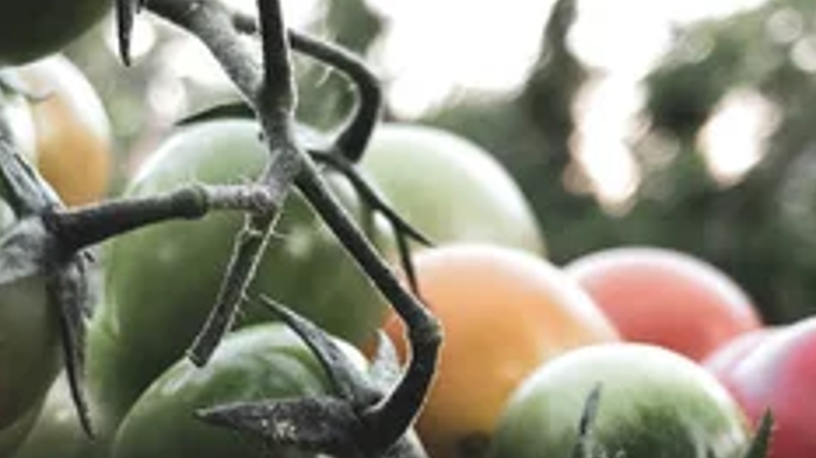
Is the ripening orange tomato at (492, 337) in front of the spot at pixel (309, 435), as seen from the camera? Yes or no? No
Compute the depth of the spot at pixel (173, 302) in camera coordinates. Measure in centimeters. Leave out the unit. 24.2
